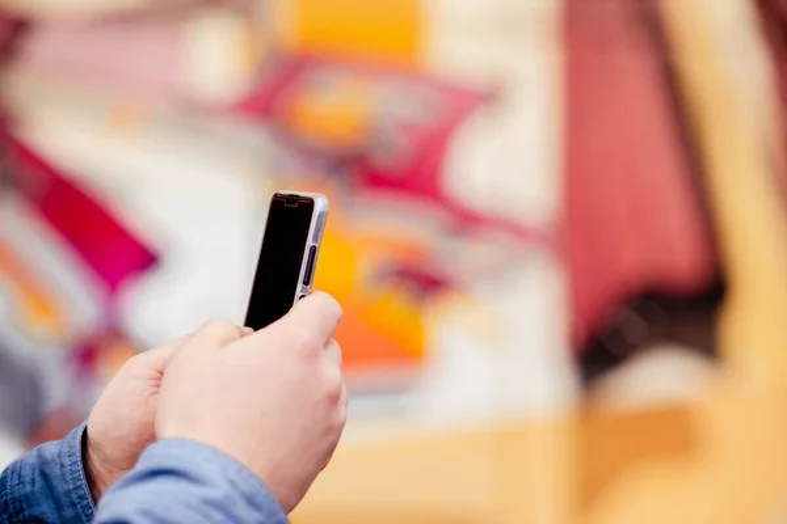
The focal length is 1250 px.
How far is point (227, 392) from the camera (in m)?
0.603
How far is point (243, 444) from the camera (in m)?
0.591
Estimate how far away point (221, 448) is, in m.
0.588
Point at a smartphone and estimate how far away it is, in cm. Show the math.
Position in the image: (286, 256)
Opposite edges: (261, 328), (307, 193)
Size in pixels = √((307 - 261)² + (328 - 193)²) = 143 px
Physical size ≈ 8.3 cm
Distance = focal length · physical size / size in pixels = 1250 · 8.3 / 143 = 72.6 cm
